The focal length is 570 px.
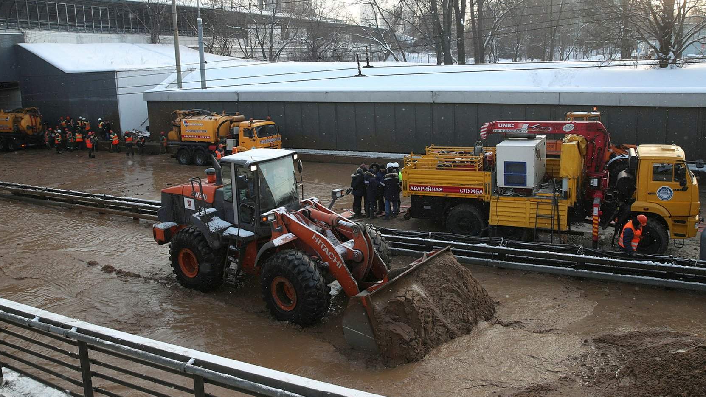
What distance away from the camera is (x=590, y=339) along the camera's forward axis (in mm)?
7443

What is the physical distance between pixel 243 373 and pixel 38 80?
36162 millimetres

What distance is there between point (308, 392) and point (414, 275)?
4.74 meters

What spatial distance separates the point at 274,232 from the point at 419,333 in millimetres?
2674

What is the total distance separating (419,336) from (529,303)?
264 cm

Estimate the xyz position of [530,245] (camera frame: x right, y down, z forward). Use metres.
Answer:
(3.31, 0.87, 10.72)

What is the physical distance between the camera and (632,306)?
8.63 meters

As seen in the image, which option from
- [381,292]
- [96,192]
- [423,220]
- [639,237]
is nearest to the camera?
[381,292]

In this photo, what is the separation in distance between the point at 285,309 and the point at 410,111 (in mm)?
15281

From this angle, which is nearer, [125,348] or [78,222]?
[125,348]

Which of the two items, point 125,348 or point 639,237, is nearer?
point 125,348

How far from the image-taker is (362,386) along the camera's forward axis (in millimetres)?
6632

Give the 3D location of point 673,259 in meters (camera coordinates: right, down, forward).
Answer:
(5.31, 1.01, 9.46)

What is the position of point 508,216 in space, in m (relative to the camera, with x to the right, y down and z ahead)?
(3.24, 0.38, 11.94)

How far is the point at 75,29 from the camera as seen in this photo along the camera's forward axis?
4392 cm

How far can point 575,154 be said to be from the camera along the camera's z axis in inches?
452

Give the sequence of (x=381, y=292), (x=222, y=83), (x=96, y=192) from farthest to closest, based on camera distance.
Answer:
(x=222, y=83) > (x=96, y=192) > (x=381, y=292)

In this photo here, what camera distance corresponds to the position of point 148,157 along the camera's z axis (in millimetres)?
27709

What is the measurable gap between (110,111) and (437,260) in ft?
91.9

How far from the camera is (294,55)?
175ft

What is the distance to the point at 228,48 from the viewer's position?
2010 inches

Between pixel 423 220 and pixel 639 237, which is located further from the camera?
pixel 423 220

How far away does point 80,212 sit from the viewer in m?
16.6
